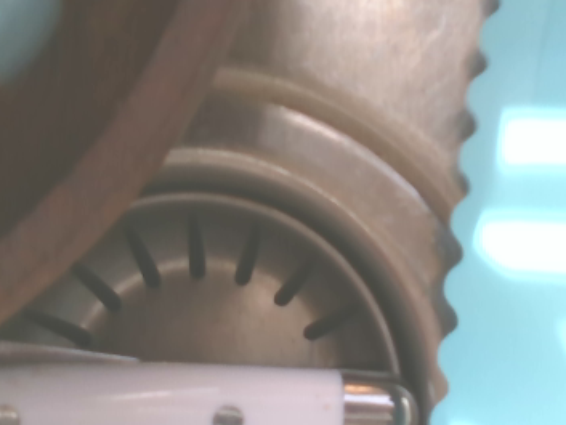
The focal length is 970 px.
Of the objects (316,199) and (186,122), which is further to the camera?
(316,199)

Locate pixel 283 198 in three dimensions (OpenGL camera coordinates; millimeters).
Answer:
(0, 3, -173)

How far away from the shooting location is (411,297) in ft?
0.555

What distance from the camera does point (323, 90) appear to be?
0.568 feet

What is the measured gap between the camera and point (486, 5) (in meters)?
0.174

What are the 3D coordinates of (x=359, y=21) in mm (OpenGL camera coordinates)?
(14, 34, -174)

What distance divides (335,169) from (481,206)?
2.6cm

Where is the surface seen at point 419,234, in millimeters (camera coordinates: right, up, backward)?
(24, -4, -170)

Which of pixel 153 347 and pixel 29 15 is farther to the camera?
pixel 153 347

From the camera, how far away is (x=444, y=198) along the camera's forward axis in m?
0.171

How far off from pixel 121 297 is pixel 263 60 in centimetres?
5.1

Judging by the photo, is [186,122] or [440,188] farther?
[440,188]

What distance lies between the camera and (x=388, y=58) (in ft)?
0.568

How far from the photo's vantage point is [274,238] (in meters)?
0.176

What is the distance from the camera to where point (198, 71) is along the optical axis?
0.389 ft

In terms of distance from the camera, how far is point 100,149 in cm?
11.7

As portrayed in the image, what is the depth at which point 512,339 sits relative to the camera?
16.5 cm

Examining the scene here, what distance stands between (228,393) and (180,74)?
0.061 m

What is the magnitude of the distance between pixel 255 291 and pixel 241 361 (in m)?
0.013

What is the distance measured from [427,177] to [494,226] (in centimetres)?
1.5
